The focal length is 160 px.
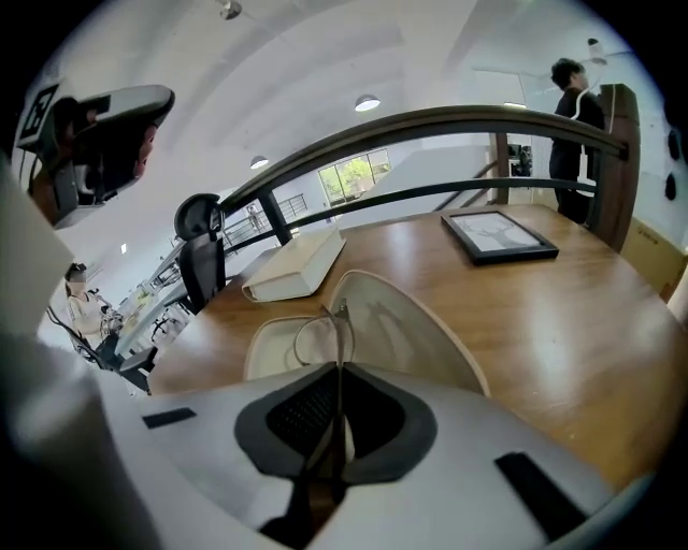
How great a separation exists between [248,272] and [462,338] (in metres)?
0.575

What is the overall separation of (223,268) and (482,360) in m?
0.982

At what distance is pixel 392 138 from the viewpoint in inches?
13.80

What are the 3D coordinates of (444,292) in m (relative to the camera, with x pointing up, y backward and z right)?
(-0.016, -0.179, 0.122)

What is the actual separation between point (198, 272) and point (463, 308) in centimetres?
72.3

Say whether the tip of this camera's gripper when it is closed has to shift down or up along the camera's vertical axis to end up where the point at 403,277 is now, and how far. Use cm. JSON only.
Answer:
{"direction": "up", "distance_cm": 5.5}

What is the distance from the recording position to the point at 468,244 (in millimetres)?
216

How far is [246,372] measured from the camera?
173mm

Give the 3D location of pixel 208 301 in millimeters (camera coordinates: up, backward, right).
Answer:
(-90, -549, -557)

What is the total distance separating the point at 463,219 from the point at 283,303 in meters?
0.407

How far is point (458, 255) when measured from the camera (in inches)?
8.83

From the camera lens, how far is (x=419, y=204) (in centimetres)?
164.8

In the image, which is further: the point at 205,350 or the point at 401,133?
the point at 401,133

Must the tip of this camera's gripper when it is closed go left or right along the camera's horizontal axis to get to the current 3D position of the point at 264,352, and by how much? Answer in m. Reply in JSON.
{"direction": "left", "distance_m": 0.098}

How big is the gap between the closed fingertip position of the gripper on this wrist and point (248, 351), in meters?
0.170

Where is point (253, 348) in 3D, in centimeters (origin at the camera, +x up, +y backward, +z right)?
(-9.8, -20.2, -12.8)

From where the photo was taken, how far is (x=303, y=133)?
4.018 m

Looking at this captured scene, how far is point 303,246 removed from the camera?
13.48 inches

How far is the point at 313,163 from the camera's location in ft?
1.478

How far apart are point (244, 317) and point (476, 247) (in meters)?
0.419

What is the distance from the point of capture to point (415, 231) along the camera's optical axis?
1.100 ft

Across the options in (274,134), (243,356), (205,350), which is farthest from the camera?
(274,134)

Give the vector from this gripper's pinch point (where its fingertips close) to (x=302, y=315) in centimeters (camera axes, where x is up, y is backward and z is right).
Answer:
(-0.1, -12.9, -5.5)

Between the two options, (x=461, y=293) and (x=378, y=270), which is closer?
(x=461, y=293)

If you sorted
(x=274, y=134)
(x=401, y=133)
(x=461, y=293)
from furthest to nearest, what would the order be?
(x=274, y=134) > (x=401, y=133) > (x=461, y=293)

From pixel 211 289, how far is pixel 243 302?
46.5cm

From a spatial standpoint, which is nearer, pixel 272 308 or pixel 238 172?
pixel 272 308
